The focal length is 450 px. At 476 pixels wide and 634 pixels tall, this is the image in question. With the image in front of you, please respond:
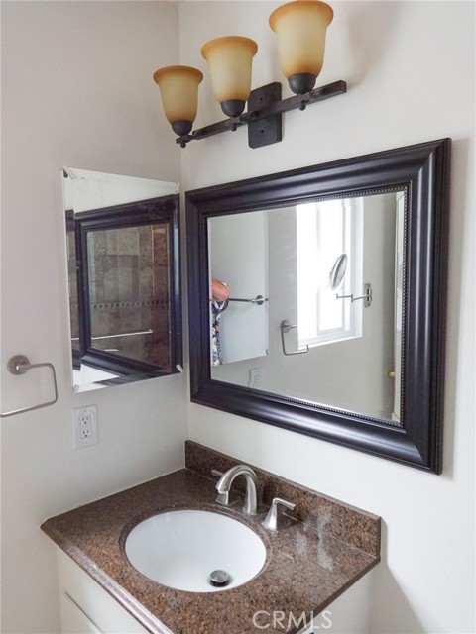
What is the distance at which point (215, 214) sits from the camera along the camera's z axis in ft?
4.70

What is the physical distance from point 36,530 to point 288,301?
3.12ft

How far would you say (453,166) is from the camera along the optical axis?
92cm

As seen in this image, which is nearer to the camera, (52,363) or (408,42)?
(408,42)

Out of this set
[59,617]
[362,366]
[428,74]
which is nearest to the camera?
[428,74]

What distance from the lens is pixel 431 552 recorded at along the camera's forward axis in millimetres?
1005

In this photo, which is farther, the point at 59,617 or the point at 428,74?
the point at 59,617

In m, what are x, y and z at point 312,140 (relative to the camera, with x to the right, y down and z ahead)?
(0.19, -0.46, 1.17)

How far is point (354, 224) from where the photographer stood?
110 cm

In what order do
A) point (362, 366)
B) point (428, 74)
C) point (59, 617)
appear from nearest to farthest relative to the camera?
point (428, 74) → point (362, 366) → point (59, 617)

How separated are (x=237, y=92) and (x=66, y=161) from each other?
51 centimetres

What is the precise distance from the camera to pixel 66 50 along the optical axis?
125 cm

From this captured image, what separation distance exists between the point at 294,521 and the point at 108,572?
1.64 ft

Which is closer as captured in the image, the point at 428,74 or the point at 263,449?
the point at 428,74

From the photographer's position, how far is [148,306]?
145 cm

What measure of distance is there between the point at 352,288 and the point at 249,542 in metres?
0.75

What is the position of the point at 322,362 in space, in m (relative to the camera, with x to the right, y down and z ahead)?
(0.23, 0.12, 1.21)

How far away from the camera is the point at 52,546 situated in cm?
129

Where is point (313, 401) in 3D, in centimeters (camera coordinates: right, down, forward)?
(20, 23, 121)

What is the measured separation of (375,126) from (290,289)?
1.52 ft

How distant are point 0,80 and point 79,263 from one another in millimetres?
485

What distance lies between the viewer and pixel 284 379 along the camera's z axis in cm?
130

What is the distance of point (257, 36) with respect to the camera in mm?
1280
